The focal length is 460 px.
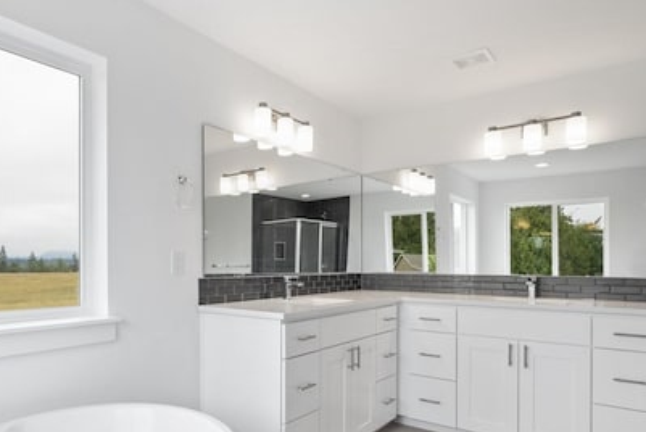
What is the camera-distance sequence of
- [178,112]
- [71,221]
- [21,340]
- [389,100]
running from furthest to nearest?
[389,100], [178,112], [71,221], [21,340]

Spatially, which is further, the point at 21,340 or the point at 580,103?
the point at 580,103

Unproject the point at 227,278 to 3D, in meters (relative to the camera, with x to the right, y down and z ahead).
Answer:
(-0.57, 0.37, 2.66)

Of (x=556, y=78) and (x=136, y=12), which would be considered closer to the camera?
(x=136, y=12)

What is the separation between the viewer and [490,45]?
3.01 m

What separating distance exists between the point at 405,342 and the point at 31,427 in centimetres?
244

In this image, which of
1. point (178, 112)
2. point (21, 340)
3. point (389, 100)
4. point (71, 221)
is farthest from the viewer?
point (389, 100)

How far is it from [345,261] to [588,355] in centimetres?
174

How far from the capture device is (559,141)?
11.6ft

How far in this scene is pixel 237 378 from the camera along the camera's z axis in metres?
2.26

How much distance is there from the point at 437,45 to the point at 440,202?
4.22 feet

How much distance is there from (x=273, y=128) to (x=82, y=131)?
134 centimetres

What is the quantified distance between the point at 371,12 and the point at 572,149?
179cm

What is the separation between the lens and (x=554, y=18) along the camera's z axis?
2.73m

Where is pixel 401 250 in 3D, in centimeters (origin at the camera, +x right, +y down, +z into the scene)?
(62, 30, 397)

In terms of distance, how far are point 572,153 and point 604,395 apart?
5.21 feet

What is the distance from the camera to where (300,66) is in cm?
313

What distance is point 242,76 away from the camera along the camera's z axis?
292cm

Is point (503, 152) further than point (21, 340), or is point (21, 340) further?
point (503, 152)

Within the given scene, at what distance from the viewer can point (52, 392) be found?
1675 millimetres

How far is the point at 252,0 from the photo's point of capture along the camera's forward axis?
233 cm

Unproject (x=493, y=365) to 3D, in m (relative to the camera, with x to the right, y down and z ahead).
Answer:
(1.03, 0.93, 2.99)

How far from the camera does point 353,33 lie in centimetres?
274
